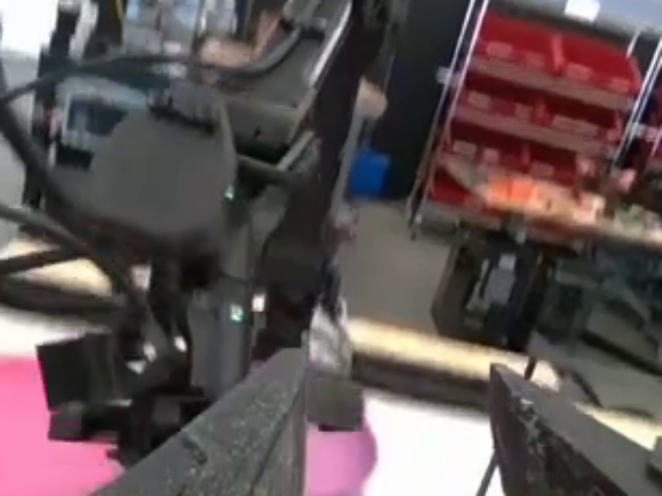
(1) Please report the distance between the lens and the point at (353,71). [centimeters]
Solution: Approx. 61.7 cm.
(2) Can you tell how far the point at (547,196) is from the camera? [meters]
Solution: Approx. 3.297 m.
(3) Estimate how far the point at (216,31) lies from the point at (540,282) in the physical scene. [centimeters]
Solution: Approx. 175.2 cm.
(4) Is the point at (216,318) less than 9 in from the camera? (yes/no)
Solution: No.
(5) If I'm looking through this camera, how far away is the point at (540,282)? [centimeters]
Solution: Approx. 307.9 cm.
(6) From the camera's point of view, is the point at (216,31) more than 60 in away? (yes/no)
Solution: Yes.
